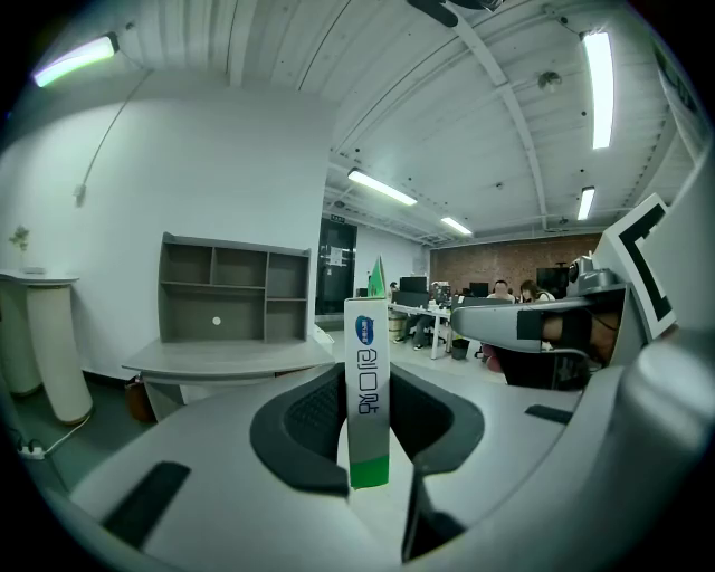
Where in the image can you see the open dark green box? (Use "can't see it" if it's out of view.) can't see it
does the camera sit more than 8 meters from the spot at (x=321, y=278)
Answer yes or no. No.
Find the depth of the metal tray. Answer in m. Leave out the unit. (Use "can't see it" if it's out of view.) can't see it
